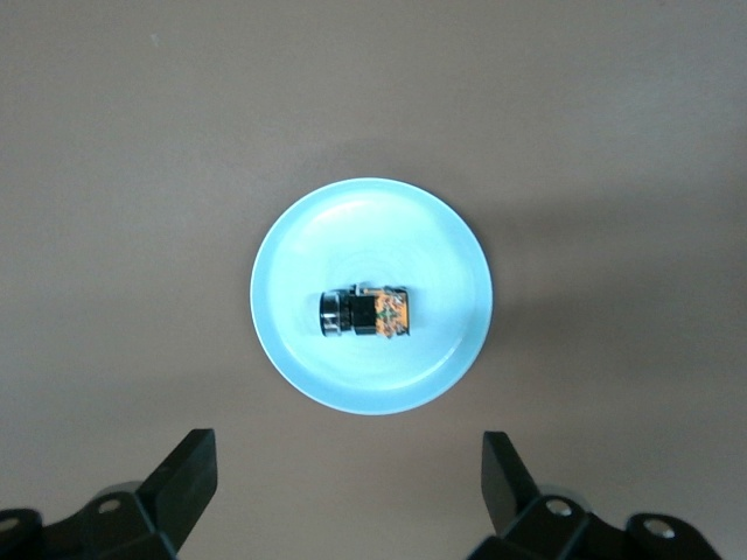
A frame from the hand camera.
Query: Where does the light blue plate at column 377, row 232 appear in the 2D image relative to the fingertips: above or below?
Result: above
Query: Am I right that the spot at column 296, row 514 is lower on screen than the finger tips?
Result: yes
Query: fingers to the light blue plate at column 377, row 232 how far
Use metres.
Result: approx 0.215 m
